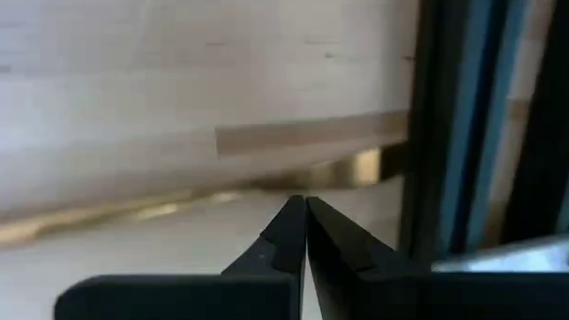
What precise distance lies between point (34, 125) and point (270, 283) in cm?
9.2

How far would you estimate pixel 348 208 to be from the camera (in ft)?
0.401

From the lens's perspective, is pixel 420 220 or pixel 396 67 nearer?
pixel 396 67

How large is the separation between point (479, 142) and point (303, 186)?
0.225 feet

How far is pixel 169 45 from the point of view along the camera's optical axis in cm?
8.8

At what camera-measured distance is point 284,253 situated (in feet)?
0.211

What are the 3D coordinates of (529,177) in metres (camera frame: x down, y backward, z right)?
(0.008, -0.137, 0.110)

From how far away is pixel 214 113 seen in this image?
3.84 inches

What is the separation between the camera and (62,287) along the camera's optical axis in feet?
0.341

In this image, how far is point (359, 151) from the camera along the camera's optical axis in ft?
0.377

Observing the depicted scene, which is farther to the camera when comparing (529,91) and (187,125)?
(529,91)

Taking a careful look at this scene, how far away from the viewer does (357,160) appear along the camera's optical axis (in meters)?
0.116

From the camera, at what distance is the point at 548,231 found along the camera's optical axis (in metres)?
0.136

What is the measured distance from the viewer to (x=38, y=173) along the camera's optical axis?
0.298 feet

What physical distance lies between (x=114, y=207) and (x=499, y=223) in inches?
6.63

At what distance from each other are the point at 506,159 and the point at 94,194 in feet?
0.545

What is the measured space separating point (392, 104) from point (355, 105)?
0.014 meters

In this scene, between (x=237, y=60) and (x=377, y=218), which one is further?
(x=377, y=218)

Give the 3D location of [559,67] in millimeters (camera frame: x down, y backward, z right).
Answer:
(-37, -122, 109)

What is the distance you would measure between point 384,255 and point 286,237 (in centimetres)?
2.2

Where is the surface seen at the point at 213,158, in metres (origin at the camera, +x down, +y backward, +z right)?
(-0.001, -0.102, -0.024)
